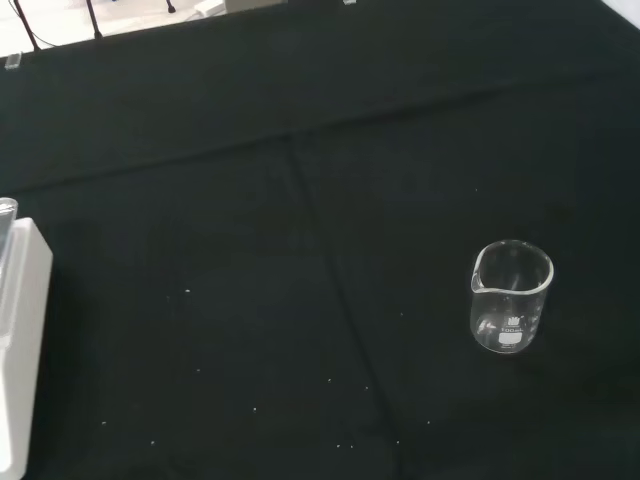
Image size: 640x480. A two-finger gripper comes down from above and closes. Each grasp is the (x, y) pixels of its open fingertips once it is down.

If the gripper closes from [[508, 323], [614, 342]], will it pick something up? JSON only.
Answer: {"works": false, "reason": "finger_hits_object"}

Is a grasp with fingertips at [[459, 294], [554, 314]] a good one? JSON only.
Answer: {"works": true}

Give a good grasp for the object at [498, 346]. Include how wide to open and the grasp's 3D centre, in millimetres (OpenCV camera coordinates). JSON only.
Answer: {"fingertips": [[458, 280], [561, 304]], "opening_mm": 74, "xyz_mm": [138, 38, 456]}

